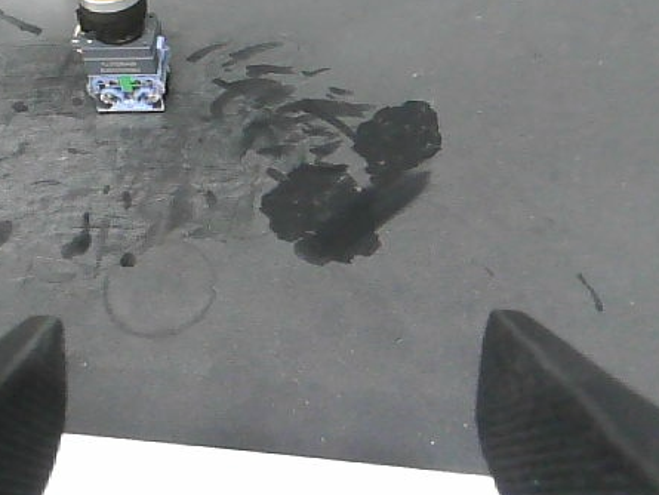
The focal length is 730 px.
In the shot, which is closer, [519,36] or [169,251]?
[169,251]

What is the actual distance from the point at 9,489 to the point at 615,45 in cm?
37.2

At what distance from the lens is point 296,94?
36.1cm

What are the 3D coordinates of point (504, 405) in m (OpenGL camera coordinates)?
(0.026, -0.023, -0.115)

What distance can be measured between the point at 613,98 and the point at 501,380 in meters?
0.29

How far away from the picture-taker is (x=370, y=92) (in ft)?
1.19

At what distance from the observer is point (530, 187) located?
0.33 metres

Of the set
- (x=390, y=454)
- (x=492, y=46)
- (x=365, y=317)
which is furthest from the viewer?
(x=492, y=46)

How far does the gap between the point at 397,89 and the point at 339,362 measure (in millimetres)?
153

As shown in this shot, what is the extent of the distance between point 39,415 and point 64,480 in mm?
134

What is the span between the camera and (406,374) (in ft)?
0.90

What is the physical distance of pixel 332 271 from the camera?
0.980ft

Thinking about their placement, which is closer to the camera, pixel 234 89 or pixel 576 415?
pixel 576 415

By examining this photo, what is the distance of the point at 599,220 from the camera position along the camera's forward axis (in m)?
0.32

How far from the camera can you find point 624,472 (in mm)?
83

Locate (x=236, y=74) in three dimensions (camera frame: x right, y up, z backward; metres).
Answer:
(-0.048, 0.088, -0.369)

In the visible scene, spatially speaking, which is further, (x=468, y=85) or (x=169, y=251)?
(x=468, y=85)

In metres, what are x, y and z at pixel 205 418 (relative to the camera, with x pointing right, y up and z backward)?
(-0.044, -0.060, -0.262)

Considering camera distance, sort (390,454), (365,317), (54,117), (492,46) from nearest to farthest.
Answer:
1. (390,454)
2. (365,317)
3. (54,117)
4. (492,46)

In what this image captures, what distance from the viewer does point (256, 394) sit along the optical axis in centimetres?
26.7

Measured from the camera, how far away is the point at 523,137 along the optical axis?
34.6 centimetres

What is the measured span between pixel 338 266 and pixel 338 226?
21 millimetres

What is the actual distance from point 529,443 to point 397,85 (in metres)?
0.28
